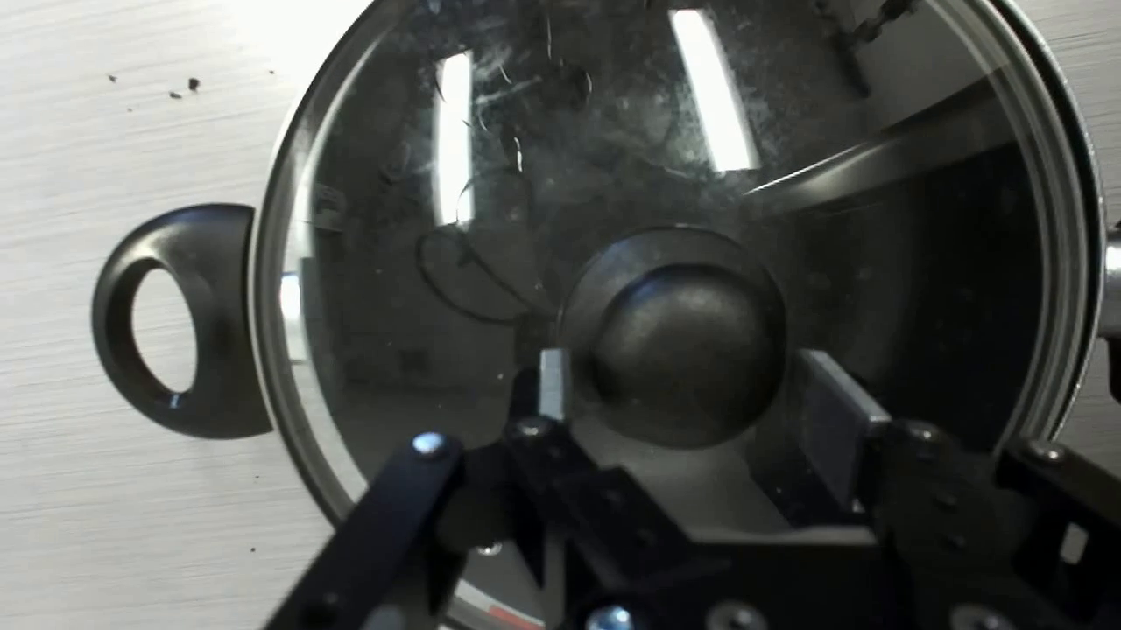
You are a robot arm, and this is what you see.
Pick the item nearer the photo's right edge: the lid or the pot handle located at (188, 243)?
the lid
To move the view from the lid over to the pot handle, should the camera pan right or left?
left
